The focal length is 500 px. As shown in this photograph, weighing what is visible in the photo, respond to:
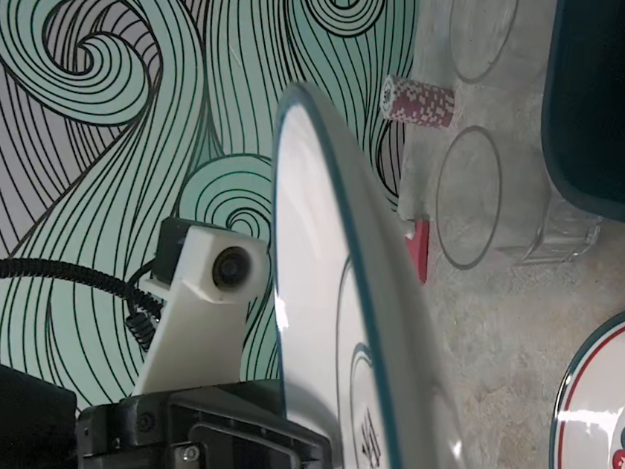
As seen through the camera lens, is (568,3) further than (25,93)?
No

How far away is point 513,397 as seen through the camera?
38.0cm

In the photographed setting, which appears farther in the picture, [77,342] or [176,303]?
[77,342]

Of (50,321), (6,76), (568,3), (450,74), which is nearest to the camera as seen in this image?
(568,3)

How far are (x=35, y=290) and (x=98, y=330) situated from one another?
7.0 centimetres

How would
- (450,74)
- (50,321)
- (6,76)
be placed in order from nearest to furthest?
(450,74)
(6,76)
(50,321)

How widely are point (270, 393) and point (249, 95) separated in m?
0.48

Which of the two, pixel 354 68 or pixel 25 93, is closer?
pixel 25 93

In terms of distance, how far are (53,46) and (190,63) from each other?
12.1 cm

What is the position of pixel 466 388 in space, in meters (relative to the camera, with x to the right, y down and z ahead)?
(0.148, 0.139, 0.457)

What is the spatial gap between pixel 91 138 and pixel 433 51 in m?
0.38

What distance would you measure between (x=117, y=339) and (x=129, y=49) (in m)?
0.31

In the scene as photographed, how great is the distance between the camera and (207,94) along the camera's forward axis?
66.6 cm

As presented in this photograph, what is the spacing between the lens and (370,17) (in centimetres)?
68.1

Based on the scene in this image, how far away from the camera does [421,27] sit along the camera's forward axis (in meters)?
0.62

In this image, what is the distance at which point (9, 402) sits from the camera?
0.938ft

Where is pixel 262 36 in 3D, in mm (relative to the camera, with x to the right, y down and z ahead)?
(-45, -214, 665)

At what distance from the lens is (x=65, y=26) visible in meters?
0.63

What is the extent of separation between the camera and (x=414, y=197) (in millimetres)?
613

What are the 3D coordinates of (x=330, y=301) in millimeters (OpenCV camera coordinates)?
(8, 22, 178)

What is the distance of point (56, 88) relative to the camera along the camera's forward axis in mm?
642

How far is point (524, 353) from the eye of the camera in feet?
1.22

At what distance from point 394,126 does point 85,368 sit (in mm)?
469
